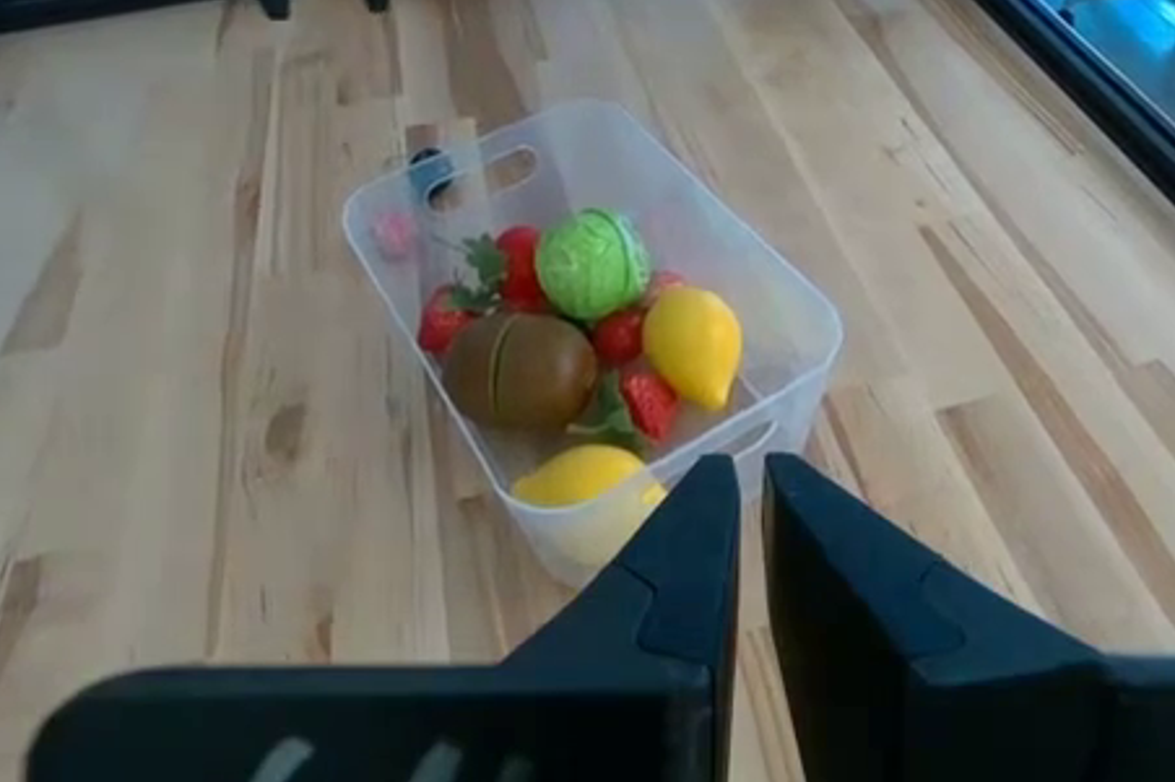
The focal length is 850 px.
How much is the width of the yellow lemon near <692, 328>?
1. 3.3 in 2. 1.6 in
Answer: 2
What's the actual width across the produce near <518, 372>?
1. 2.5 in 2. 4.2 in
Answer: 1
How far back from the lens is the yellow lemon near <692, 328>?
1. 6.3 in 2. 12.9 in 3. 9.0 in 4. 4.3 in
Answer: 2
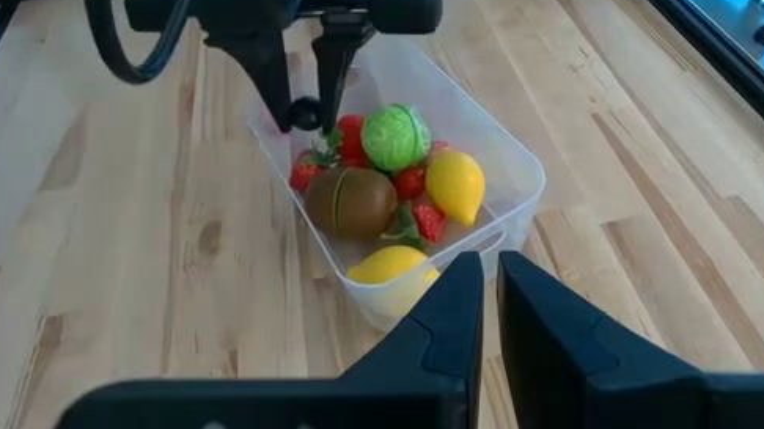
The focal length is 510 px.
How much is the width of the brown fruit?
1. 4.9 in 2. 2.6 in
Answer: 2
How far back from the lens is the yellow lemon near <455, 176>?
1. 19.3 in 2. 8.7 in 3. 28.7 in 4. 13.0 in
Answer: 4
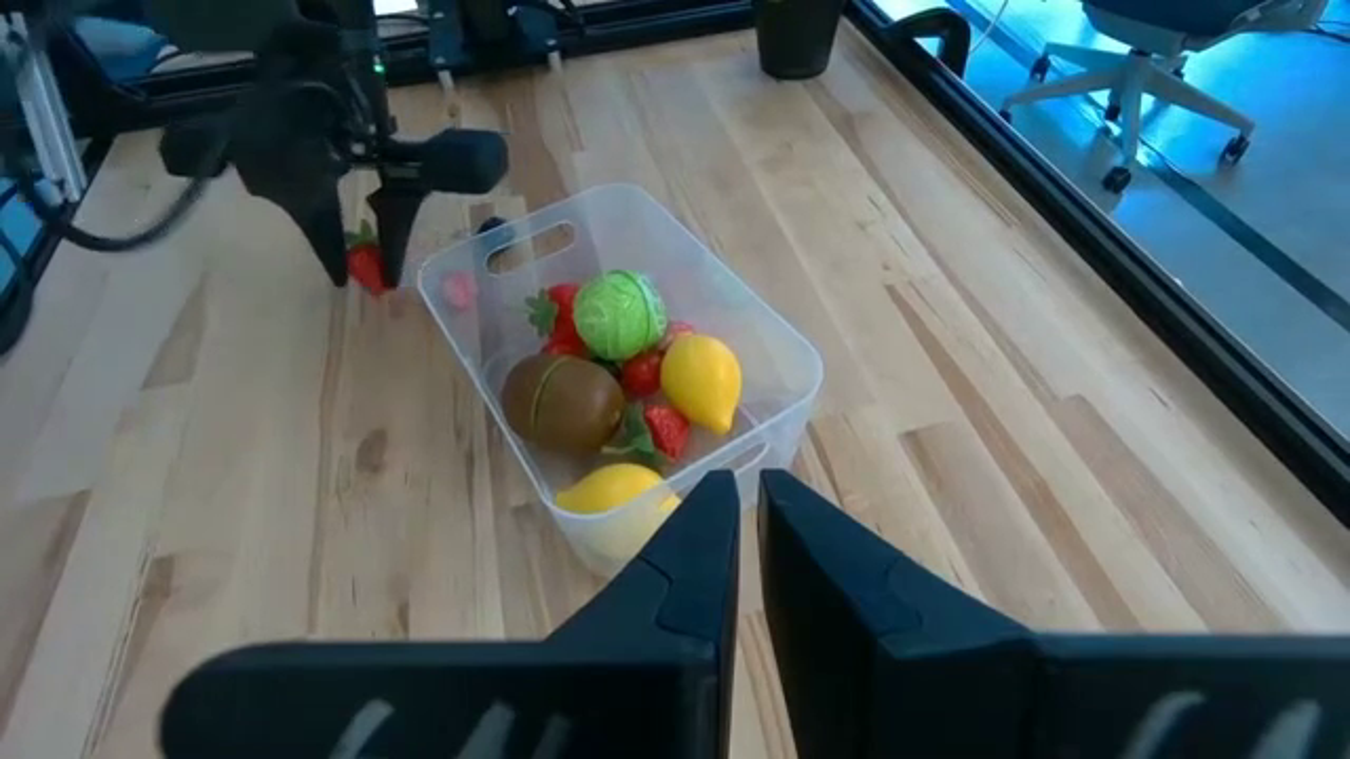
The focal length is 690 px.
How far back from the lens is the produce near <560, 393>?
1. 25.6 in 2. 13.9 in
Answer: 2
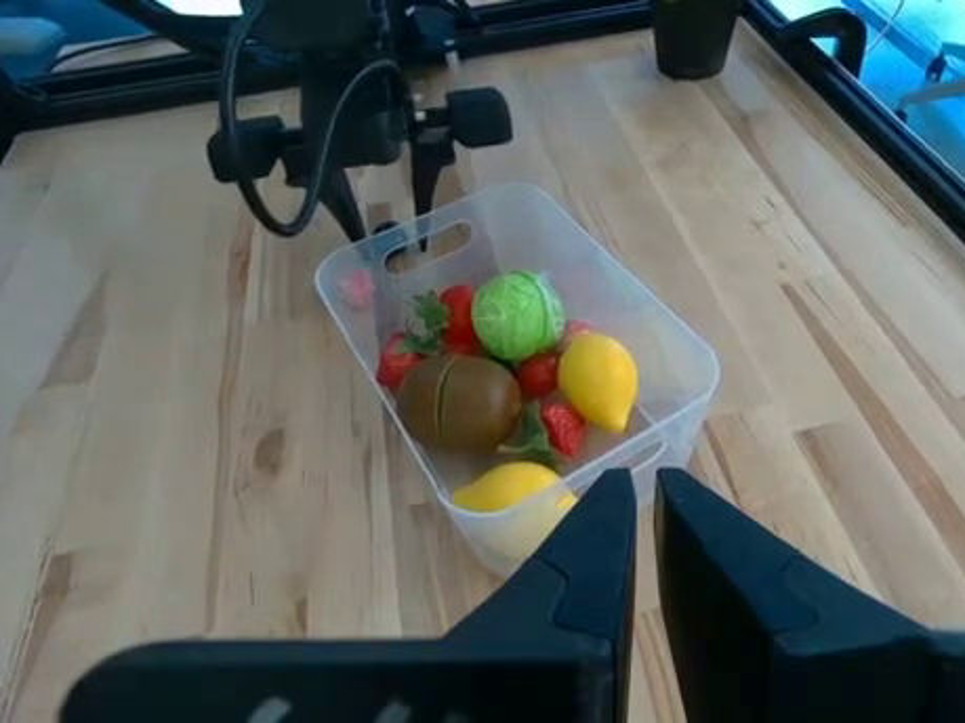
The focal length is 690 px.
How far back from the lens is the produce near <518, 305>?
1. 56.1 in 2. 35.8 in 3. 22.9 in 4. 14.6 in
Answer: 4
